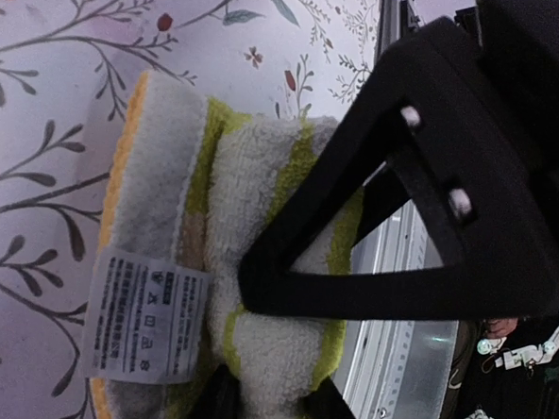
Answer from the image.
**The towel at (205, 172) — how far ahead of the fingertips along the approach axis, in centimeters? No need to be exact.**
About 2 centimeters.

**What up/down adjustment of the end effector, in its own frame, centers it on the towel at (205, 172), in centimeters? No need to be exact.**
You'd move 6 centimeters up.

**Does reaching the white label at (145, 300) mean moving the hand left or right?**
Left, as far as I can tell.

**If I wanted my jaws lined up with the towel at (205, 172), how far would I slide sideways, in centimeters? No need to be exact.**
Estimate: 2 centimeters to the left.

